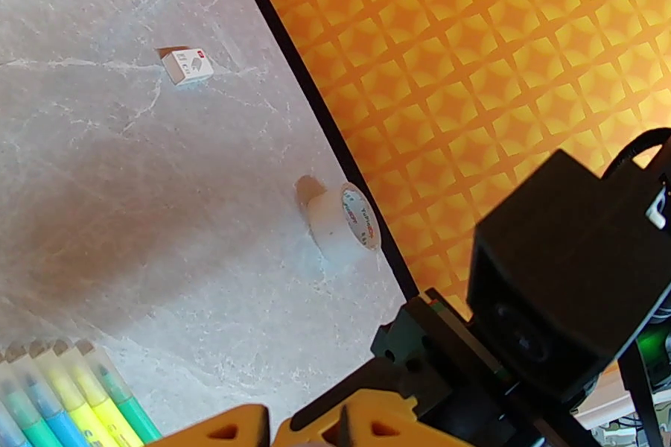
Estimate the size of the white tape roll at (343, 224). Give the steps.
Physical size ≈ 8.3 cm
Edge pixels: (327, 191), (360, 257)
Apparent size = √((360 − 327)² + (257 − 191)²) = 74 px
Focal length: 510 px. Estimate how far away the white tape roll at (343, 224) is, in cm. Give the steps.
Distance from the camera = focal length × physical size ÷ apparent size = 510 × 8.3 ÷ 74 = 57.2 cm
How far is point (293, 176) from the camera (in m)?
0.581
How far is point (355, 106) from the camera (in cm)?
77.5
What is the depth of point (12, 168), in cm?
27.9
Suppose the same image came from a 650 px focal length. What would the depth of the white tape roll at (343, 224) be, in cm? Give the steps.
Distance from the camera = focal length × physical size ÷ apparent size = 650 × 8.3 ÷ 74 = 72.9 cm
